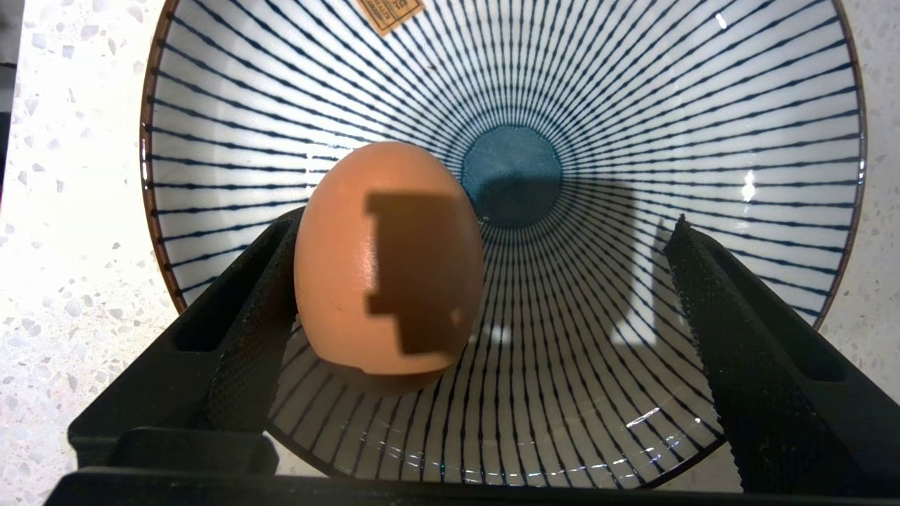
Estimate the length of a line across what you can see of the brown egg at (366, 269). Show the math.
Actual size ≈ 4.0 cm
Edges: (294, 269), (482, 269)
Size in pixels = 482 - 294 = 188 px
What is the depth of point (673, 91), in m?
0.131
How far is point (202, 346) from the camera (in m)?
0.083
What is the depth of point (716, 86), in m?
0.129
